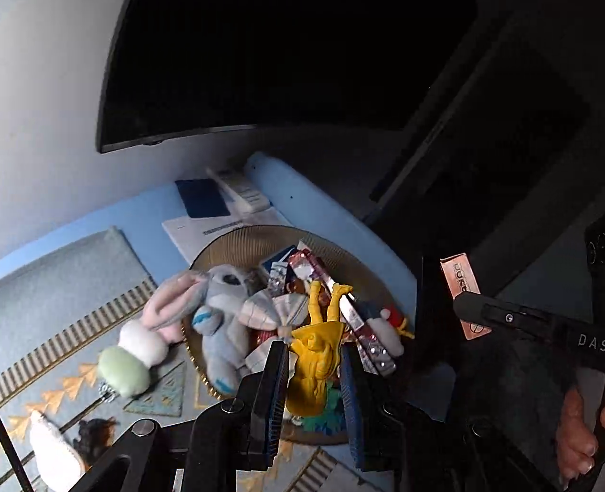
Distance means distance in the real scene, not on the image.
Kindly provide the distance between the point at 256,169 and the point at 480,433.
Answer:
54.5 centimeters.
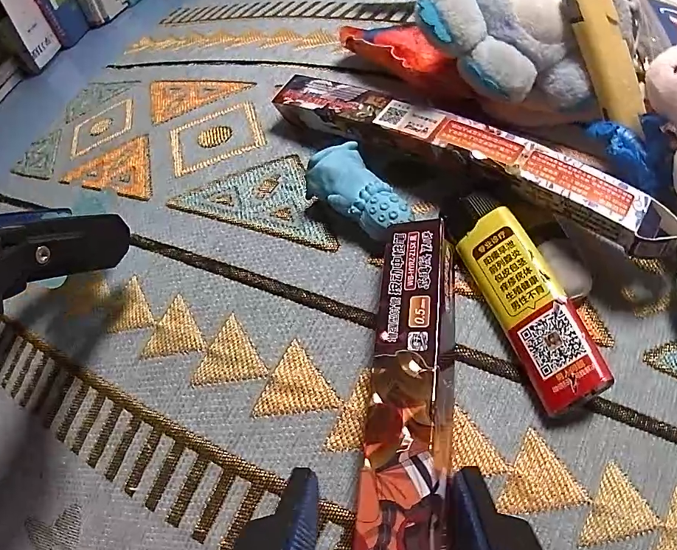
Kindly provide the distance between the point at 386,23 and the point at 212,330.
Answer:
20.8 centimeters.
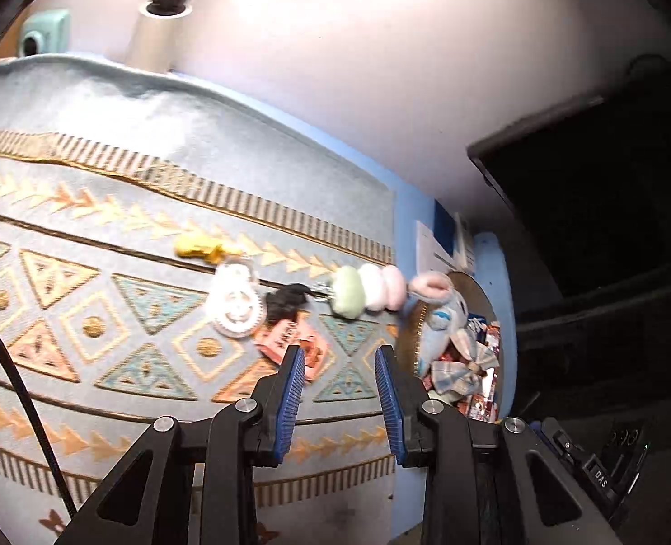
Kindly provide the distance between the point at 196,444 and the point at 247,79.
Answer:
34.6 centimeters.
